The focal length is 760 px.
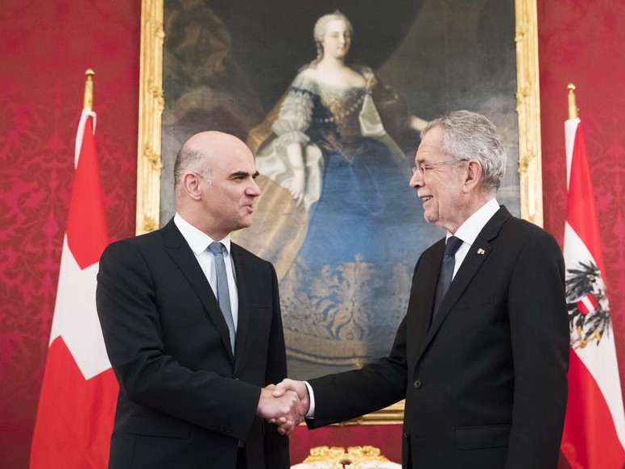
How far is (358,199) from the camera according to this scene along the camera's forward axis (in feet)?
15.2

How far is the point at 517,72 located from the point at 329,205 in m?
1.46

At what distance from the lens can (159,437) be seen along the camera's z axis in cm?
243

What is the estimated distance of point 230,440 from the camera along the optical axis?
2468mm

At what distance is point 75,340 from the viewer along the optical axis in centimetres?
400

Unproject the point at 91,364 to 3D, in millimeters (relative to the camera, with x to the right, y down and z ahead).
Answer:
(-1162, 684, 3999)

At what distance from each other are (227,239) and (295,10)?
2403 mm

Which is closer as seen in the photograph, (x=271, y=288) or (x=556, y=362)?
(x=556, y=362)

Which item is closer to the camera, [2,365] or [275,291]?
[275,291]

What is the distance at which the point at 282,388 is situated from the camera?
271 centimetres

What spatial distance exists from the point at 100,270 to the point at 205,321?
0.42 m

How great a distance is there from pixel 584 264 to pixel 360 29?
1991 millimetres

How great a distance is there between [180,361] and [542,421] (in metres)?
1.16

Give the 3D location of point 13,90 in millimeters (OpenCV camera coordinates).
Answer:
(-1846, -887, 4703)

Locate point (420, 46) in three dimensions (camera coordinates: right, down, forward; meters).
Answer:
(0.69, -1.19, 4.78)

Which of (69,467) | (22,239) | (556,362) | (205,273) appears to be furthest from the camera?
(22,239)

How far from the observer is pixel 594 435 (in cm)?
395

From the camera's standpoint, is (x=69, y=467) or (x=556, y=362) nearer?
(x=556, y=362)

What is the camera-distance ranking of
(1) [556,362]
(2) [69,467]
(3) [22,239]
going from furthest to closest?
1. (3) [22,239]
2. (2) [69,467]
3. (1) [556,362]

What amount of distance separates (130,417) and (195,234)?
68 cm

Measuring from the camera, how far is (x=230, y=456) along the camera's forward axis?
2.45 meters

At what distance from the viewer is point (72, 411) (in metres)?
3.94

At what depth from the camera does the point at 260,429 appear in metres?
2.64
